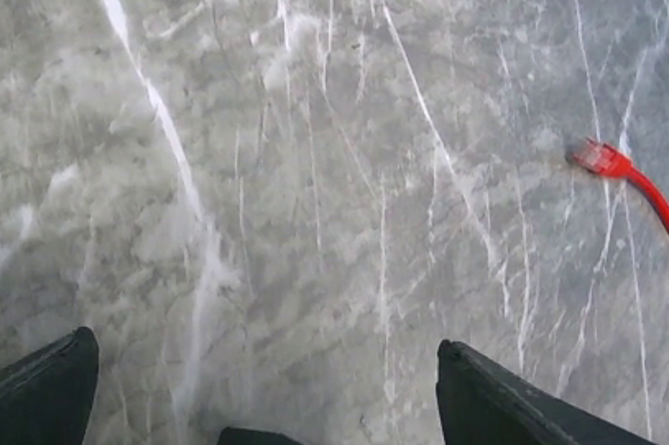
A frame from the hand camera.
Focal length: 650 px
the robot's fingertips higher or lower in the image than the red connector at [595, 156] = lower
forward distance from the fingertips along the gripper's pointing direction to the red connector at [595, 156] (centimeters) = 14.9
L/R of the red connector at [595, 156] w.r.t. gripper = right
